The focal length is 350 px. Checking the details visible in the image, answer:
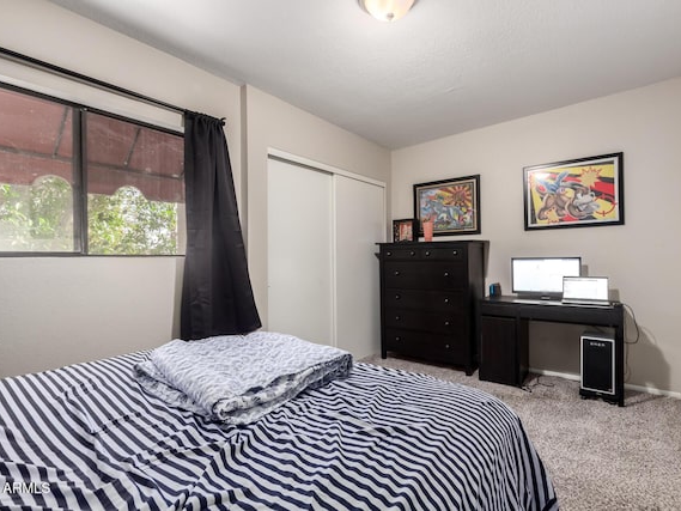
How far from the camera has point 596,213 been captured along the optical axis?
2.99 metres

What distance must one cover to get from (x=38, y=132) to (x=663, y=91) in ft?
13.9

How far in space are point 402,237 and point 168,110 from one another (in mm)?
2618

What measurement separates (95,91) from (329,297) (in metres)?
2.43

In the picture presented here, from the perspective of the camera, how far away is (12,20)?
1.76m

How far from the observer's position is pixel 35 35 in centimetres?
182

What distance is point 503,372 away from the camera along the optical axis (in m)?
2.98

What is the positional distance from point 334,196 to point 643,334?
292 cm

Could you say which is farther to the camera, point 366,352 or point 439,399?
point 366,352

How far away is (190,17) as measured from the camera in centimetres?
198

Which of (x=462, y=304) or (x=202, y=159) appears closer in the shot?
(x=202, y=159)

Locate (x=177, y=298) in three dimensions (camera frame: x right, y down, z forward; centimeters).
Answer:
(-109, 29, 238)

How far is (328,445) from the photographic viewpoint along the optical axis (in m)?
0.87

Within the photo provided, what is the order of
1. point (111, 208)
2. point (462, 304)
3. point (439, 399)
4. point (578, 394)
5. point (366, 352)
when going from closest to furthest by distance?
point (439, 399)
point (111, 208)
point (578, 394)
point (462, 304)
point (366, 352)

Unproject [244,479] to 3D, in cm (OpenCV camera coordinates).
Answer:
(-20, 48, 75)

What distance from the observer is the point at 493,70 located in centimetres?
250

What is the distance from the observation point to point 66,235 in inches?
77.3

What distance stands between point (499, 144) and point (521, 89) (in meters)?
0.78

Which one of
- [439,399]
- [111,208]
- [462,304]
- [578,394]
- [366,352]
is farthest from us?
[366,352]

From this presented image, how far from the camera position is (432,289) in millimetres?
3462

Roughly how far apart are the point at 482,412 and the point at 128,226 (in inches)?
86.6

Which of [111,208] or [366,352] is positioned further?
[366,352]

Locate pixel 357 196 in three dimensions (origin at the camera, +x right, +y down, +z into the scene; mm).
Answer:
(189, -643, 3842)
